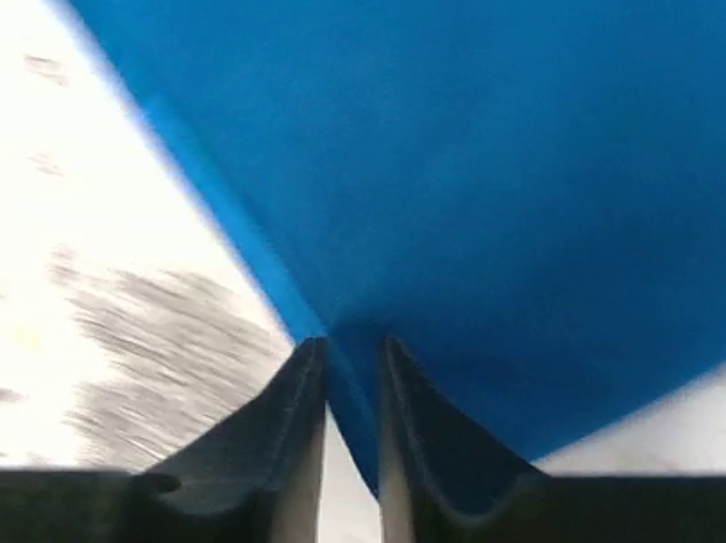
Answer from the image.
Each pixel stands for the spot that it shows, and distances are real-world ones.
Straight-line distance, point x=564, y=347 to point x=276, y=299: 6.2 centimeters.
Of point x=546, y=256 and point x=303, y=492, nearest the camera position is point x=303, y=492.
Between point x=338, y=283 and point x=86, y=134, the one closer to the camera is point x=338, y=283.
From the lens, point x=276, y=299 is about 15.7 centimeters away.
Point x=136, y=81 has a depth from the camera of 15.7 centimeters.
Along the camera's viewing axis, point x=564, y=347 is 13.3 centimeters out.
